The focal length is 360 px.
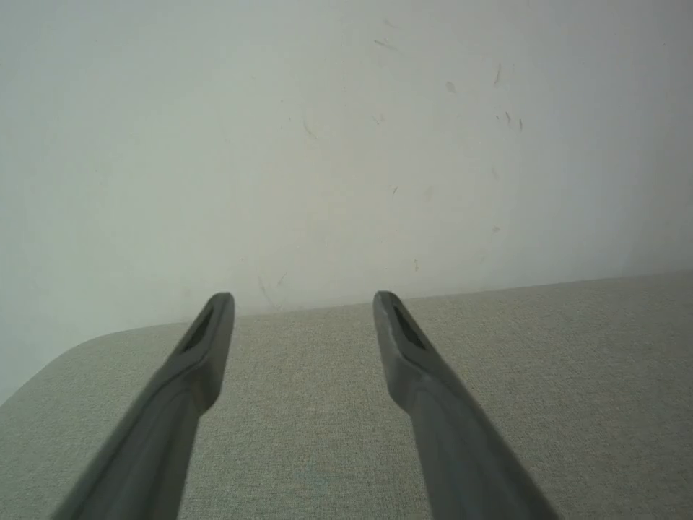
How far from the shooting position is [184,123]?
1.565 ft

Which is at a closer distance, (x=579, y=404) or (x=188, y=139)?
(x=579, y=404)

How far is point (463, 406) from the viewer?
0.222 ft

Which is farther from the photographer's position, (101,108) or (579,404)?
(101,108)

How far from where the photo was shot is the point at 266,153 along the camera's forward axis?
0.501 metres

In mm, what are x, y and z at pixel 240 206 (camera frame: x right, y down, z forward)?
(-163, -82, 535)

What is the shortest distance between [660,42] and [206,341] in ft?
2.179

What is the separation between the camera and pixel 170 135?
1.584 ft

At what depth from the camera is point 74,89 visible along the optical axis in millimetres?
448

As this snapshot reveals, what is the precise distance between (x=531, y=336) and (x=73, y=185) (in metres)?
0.644

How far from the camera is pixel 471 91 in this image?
1.581ft

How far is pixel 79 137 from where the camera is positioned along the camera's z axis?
475mm

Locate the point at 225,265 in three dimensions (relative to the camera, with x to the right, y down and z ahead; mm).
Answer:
(-202, 9, 578)

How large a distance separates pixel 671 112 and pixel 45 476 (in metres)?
0.838

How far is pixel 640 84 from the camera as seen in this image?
48.9 cm

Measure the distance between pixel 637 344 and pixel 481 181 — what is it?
0.971ft

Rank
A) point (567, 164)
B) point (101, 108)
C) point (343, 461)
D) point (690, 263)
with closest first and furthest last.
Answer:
point (343, 461), point (101, 108), point (567, 164), point (690, 263)

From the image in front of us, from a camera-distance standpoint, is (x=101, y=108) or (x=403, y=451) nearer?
(x=403, y=451)

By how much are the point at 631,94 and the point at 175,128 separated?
0.635 m

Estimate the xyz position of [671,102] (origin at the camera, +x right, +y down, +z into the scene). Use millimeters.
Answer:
(454, -220, 501)

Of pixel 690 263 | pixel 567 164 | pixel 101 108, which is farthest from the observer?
pixel 690 263

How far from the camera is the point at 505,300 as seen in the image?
1.391 feet

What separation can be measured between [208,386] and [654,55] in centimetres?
66.3
